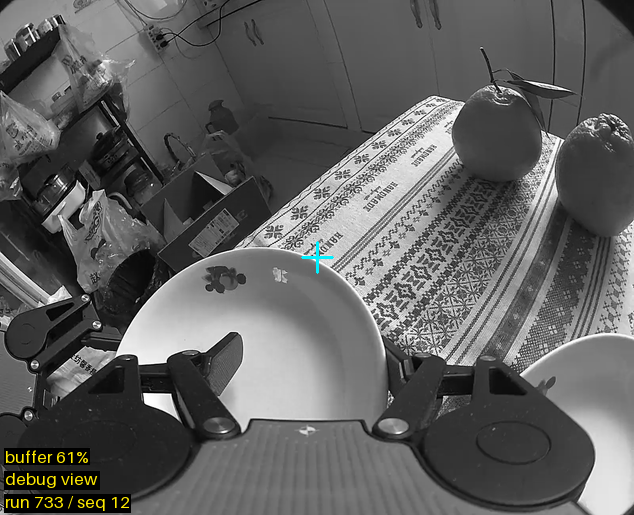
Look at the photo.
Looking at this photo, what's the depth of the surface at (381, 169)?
24.0 cm.

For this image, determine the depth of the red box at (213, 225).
67.8 cm.

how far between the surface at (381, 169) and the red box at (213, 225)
52.5 cm.

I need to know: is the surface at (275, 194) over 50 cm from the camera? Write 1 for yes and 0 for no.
1

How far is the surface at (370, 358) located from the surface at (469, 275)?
9.1 cm.

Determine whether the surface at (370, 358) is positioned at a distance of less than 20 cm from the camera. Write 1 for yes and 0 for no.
1

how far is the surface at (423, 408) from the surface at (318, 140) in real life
144.8 cm.

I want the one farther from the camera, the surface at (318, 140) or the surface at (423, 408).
The surface at (318, 140).

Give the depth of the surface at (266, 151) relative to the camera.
143.3 cm.

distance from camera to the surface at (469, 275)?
16.4 cm.

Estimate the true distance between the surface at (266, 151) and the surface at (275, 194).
39.7 cm.

